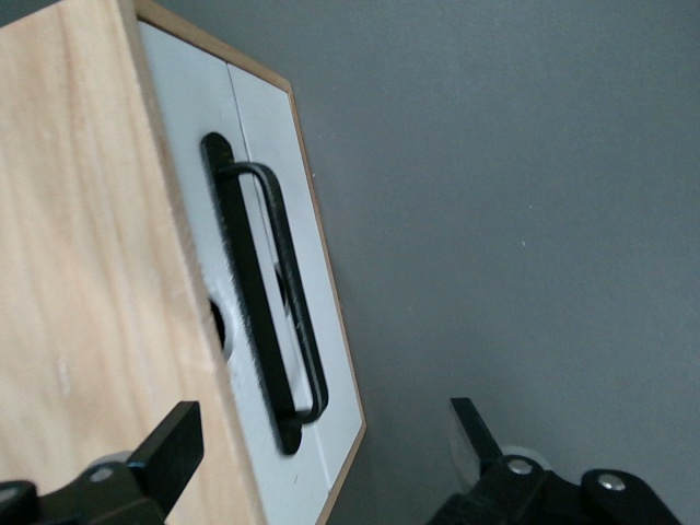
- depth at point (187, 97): 233 millimeters
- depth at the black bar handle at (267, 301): 274 millimeters
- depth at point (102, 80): 202 millimeters
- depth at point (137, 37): 200 millimeters
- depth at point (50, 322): 239 millimeters
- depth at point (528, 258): 370 millimeters
